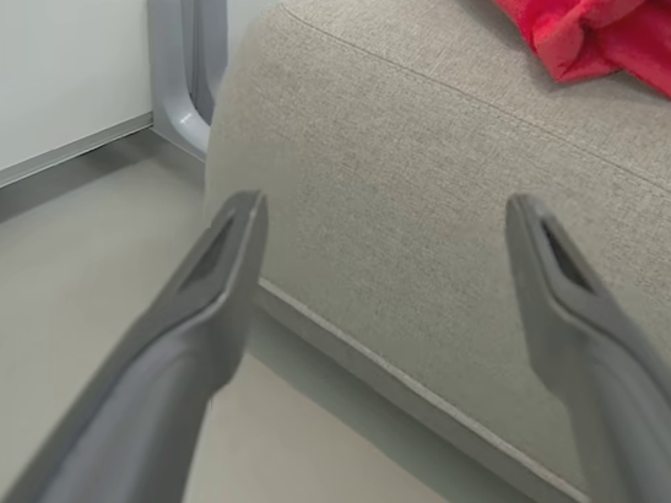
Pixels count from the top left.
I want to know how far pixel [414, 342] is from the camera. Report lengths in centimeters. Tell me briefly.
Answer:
Looks like 42.3 cm.
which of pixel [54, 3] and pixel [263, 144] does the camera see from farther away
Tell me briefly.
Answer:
Pixel [54, 3] is further.
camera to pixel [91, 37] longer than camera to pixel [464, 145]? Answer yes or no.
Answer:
Yes.
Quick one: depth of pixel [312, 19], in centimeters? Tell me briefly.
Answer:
The depth is 39.8 cm.
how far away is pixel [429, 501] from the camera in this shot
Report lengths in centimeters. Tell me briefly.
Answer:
The depth is 51.0 cm.
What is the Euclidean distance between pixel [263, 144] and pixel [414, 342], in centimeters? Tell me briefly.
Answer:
The distance is about 17.5 cm.
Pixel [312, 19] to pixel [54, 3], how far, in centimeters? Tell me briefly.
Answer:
Best guess: 29.1 cm.
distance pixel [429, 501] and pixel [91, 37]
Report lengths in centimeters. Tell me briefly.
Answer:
Close to 53.5 cm.
